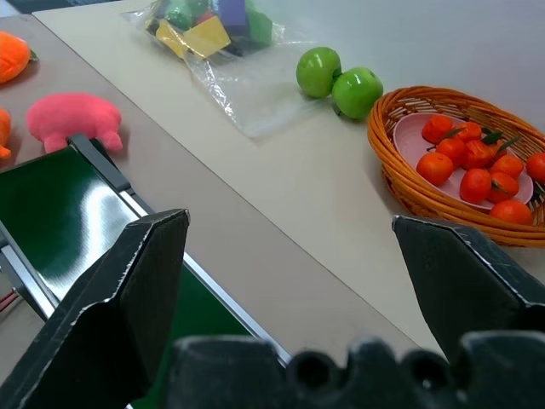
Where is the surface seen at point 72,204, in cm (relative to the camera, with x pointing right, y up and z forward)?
(-15.5, -0.1, 26.7)

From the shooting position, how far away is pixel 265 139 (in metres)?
0.461

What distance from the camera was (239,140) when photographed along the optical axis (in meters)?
0.451

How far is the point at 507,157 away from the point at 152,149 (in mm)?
433

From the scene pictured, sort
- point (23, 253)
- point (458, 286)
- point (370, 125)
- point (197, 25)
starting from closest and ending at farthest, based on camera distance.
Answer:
point (458, 286) < point (23, 253) < point (370, 125) < point (197, 25)

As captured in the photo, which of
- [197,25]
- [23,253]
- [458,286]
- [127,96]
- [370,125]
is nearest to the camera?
[458,286]

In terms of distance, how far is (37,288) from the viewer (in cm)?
21.5

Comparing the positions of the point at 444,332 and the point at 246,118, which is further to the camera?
the point at 246,118

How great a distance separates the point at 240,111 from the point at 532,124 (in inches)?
16.27

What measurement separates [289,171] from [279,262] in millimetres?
135

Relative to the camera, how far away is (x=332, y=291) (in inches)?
12.36

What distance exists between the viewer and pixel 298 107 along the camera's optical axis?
0.523 m

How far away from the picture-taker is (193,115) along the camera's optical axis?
18.52 inches

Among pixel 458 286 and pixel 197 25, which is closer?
pixel 458 286

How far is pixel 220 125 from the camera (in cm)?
46.5

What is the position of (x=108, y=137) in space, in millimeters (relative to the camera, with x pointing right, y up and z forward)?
(-175, 73, 369)

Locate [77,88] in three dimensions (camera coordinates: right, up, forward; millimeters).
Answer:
(-261, 159, 460)

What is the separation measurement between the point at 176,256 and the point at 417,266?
0.213ft

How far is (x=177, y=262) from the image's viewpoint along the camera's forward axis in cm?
9.3

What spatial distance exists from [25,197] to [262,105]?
0.338 metres

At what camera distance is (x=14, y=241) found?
235 millimetres

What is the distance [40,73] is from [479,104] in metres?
0.619

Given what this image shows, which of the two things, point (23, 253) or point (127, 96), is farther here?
point (127, 96)
